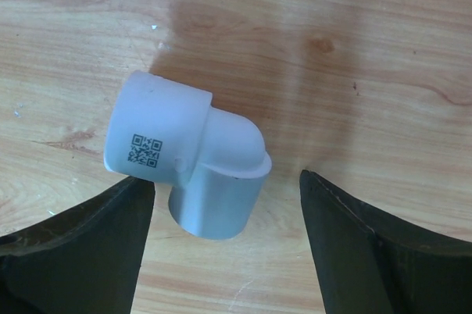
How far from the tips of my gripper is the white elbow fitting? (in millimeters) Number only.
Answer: 45
